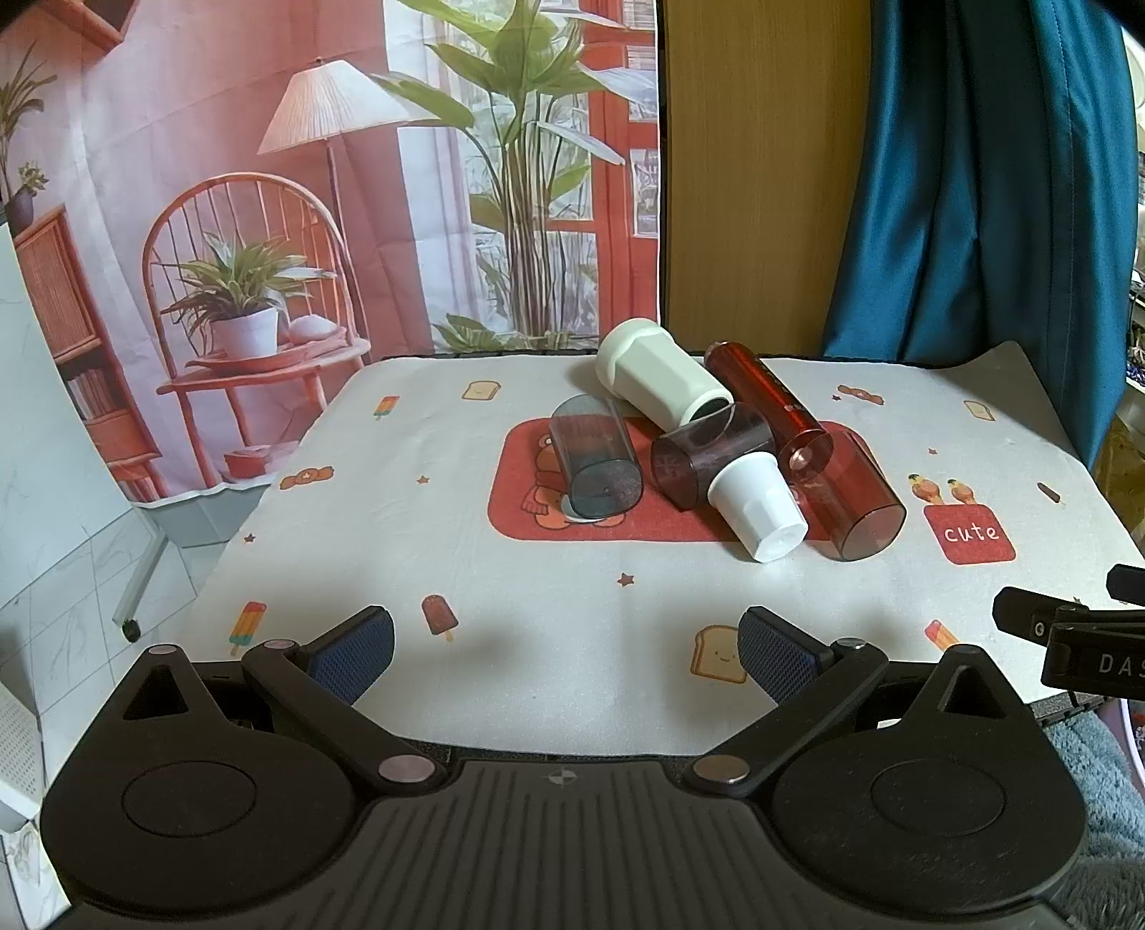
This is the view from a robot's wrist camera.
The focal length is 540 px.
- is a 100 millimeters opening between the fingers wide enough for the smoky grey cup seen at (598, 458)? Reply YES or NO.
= YES
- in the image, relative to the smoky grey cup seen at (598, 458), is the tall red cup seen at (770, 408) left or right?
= right
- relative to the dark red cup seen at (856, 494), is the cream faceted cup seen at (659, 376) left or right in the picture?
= left
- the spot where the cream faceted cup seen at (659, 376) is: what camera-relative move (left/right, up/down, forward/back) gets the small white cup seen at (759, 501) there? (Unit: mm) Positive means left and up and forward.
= [54, 111, 111]
